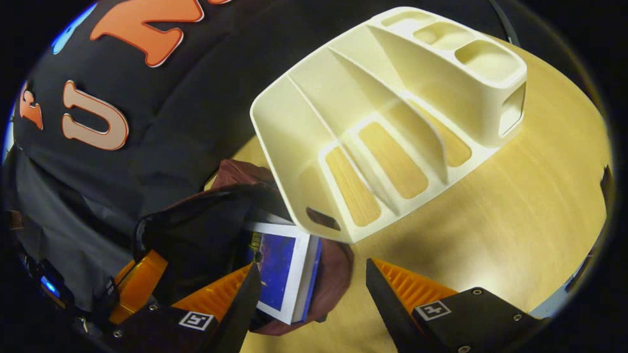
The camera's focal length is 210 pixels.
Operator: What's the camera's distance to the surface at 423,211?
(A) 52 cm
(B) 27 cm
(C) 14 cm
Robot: B
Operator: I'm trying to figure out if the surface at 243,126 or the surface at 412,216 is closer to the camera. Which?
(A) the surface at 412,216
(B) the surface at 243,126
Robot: A
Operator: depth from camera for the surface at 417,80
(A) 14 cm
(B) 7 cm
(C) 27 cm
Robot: C
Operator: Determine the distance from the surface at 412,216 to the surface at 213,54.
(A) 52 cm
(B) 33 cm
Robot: A
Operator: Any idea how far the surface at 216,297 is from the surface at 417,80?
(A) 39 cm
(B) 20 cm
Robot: A
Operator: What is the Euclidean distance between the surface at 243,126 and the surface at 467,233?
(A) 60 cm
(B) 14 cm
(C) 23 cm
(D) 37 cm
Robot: A
